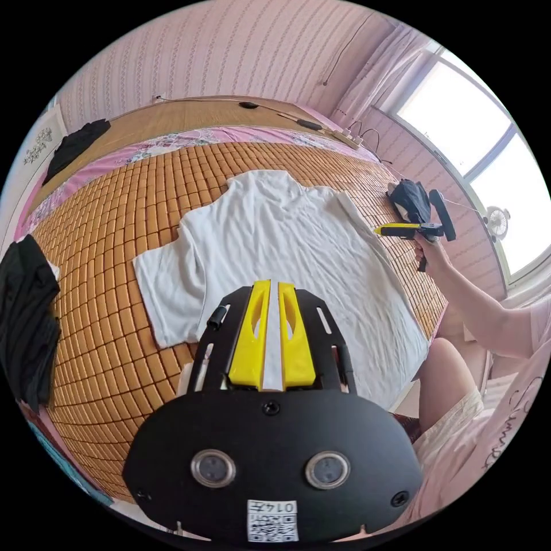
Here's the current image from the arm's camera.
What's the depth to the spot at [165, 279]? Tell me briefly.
The z-distance from the camera to the spot at [165, 279] is 224 mm.
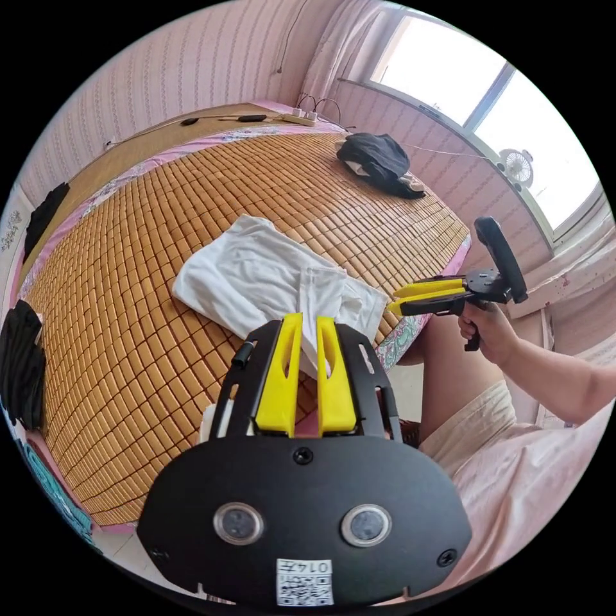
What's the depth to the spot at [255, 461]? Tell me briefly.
The z-distance from the camera to the spot at [255, 461] is 43 mm.
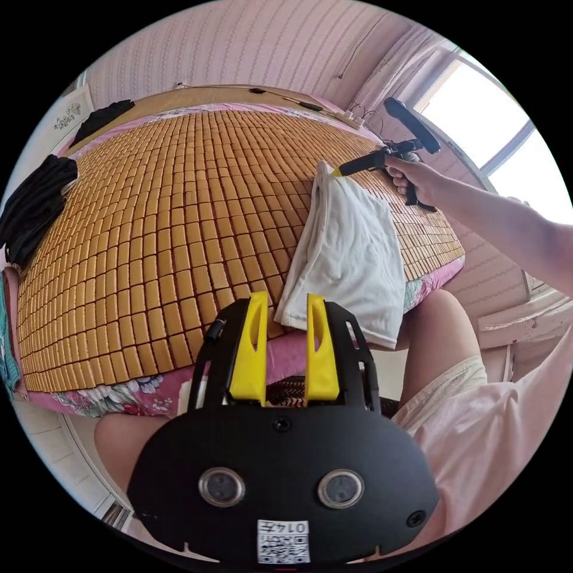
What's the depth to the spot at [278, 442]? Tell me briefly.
The z-distance from the camera to the spot at [278, 442] is 40 mm.
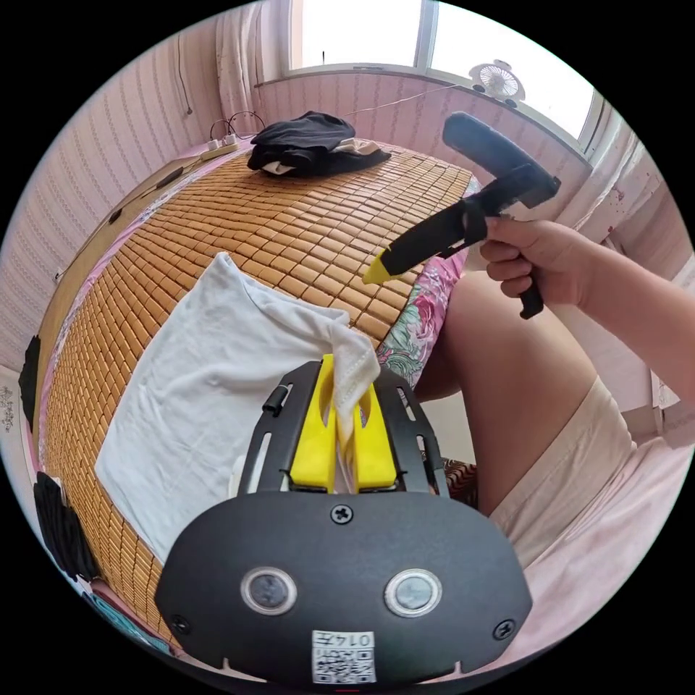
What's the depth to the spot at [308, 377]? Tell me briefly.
The z-distance from the camera to the spot at [308, 377] is 98 mm.
